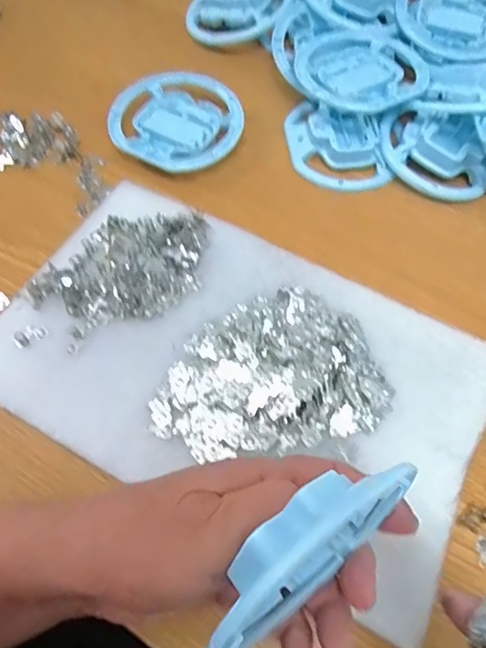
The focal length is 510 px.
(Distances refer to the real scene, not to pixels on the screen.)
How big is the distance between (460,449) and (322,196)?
0.702ft

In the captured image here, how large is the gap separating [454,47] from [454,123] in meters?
0.093

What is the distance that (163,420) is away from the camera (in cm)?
30.9

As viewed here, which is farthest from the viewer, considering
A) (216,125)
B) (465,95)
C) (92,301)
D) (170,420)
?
(216,125)

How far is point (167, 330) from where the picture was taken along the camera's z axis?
1.110ft

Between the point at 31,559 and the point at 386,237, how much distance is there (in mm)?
315

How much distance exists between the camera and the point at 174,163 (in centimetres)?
40.0

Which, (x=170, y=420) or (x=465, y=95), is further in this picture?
(x=465, y=95)

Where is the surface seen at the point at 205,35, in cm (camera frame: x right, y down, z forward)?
(-3.6, -27.3, 48.4)

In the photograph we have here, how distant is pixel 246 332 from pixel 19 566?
0.595 ft

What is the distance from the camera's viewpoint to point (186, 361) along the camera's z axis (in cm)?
32.5

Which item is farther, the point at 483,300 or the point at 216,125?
the point at 216,125

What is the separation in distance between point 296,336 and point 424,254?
0.134 metres

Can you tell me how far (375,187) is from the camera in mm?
406

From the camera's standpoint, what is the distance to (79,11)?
645 mm

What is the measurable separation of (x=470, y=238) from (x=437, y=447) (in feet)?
0.574

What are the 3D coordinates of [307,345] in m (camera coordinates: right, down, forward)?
(0.041, 0.013, 0.325)

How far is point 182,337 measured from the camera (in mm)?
334

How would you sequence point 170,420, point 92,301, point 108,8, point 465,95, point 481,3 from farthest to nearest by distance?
1. point 108,8
2. point 481,3
3. point 465,95
4. point 92,301
5. point 170,420

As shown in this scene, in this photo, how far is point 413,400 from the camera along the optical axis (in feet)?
1.037

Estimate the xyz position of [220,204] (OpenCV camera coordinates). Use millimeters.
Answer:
(-18, -96, 409)

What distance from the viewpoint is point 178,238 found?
0.366m

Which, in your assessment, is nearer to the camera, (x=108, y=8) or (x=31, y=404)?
(x=31, y=404)
